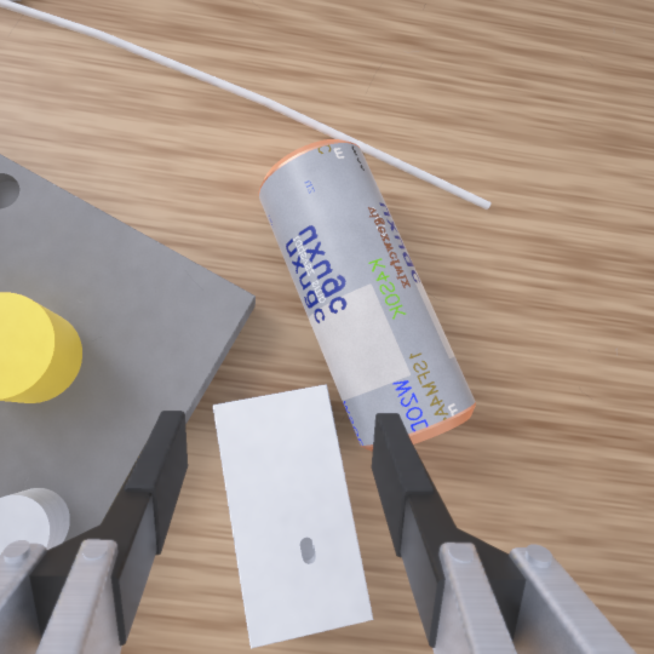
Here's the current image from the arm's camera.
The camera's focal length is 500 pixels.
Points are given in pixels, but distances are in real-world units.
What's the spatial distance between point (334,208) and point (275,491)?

12 centimetres

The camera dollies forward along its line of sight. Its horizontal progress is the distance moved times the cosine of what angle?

76°

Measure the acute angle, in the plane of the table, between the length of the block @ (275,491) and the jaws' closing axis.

79°

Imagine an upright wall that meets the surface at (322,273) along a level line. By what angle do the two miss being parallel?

47°

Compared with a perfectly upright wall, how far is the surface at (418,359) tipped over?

84°

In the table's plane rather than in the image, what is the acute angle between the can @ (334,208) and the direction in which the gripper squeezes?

68°

